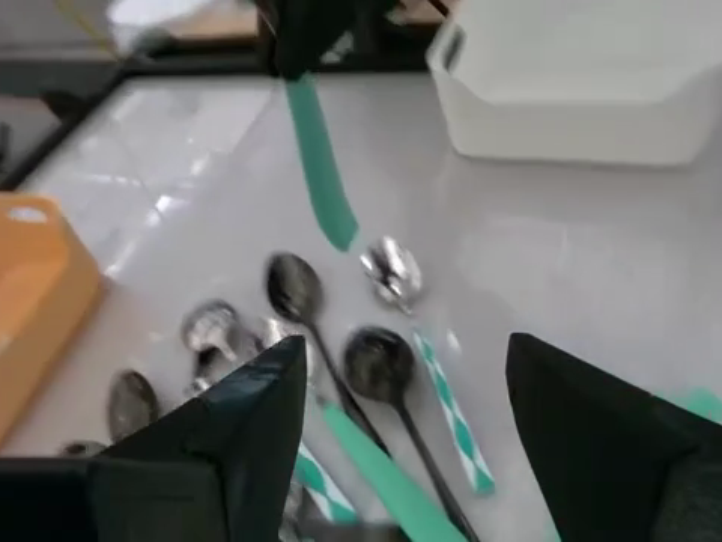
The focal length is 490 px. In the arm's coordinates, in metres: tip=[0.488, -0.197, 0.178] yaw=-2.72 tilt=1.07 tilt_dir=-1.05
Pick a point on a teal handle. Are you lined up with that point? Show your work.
Teal handle: at (418, 514)
Where the gripper would land if lowered straight down: below the image
Gap right in the image ≈ -0.009 m
Gap up in the image ≈ 0.009 m
Image right, in the arm's axes = (cos(yaw), sin(yaw)) = (cos(-2.72), sin(-2.72)) = (-0.912, -0.409)
Image up, in the arm's axes = (-sin(yaw), cos(yaw)) = (0.409, -0.912)
Move = gap right × image right + gap up × image up = -0.009 × (-0.912, -0.409) + 0.009 × (0.409, -0.912) = (0.012, -0.005) m
New position = tip + move = (0.488, -0.197) + (0.012, -0.005) = (0.500, -0.202) m
Distance to move = √(0.012² + (-0.005)²) = 0.013 m
Lined up (within 0.02 m)? 0.013 < 0.02, so yes
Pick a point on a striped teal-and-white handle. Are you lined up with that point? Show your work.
Striped teal-and-white handle: at (468, 452)
Where the gripper would land if lowered straight down: below the image
Gap right in the image ≈ 0.019 m
Gap up in the image ≈ 0.037 m
Image right, in the arm's axes = (cos(yaw), sin(yaw)) = (cos(-2.72), sin(-2.72)) = (-0.912, -0.409)
Image up, in the arm's axes = (-sin(yaw), cos(yaw)) = (0.409, -0.912)
Move = gap right × image right + gap up × image up = 0.019 × (-0.912, -0.409) + 0.037 × (0.409, -0.912) = (-0.002, -0.042) m
New position = tip + move = (0.488, -0.197) + (-0.002, -0.042) = (0.486, -0.239) m
Distance to move = √((-0.002)² + (-0.042)²) = 0.042 m
Lined up (within 0.02 m)? 0.042 ≥ 0.02, so no
